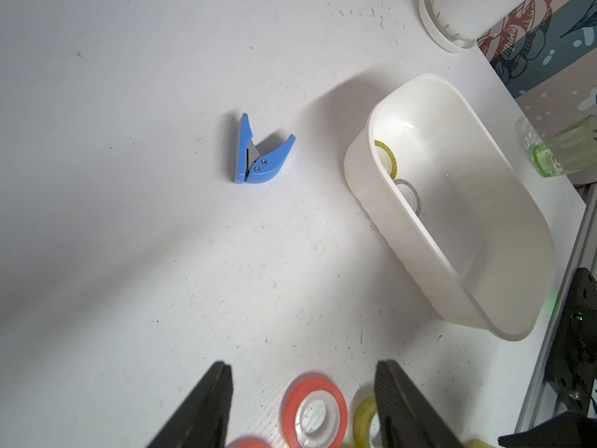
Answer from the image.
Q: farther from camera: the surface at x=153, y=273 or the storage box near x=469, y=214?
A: The storage box near x=469, y=214
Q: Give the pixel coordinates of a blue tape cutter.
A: x=258, y=156
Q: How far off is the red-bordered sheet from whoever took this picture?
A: I can't find the red-bordered sheet in this picture.
